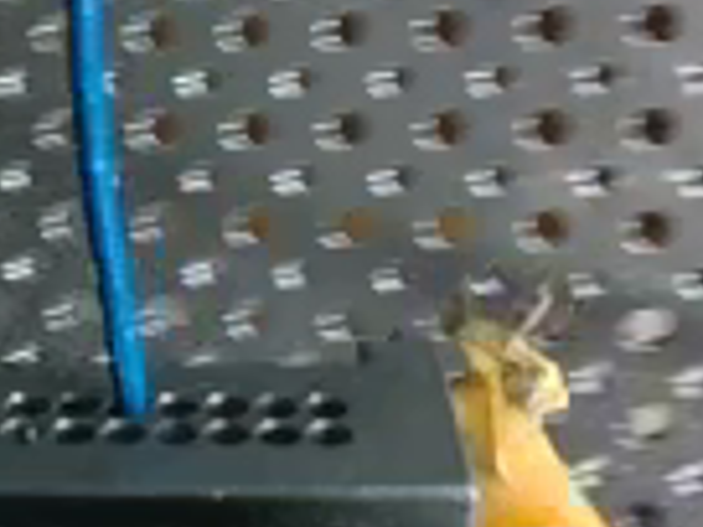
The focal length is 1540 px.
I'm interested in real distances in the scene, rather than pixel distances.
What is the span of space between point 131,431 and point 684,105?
22.3 centimetres

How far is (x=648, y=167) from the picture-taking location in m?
0.314

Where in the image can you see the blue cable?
(90, 12)

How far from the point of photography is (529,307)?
1.052 feet

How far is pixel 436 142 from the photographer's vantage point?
320mm

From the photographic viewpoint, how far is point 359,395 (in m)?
0.114

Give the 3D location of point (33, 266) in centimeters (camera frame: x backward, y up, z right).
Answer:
(-33.2, 0.0, -6.9)

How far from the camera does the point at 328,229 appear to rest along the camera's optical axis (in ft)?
1.061

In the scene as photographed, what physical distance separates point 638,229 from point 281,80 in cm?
7.8

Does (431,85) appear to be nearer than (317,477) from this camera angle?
No

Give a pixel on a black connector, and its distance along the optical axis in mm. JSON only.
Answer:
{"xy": [167, 467], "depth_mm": 104}

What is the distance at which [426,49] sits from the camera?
31.6 centimetres

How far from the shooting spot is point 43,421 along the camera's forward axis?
109 millimetres

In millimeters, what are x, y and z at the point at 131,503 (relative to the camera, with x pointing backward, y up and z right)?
(-101, -16, -15)

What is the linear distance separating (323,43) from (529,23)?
0.041 m

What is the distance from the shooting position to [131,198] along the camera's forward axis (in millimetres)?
326

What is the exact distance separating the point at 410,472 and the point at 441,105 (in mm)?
217

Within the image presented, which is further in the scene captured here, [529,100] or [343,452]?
[529,100]
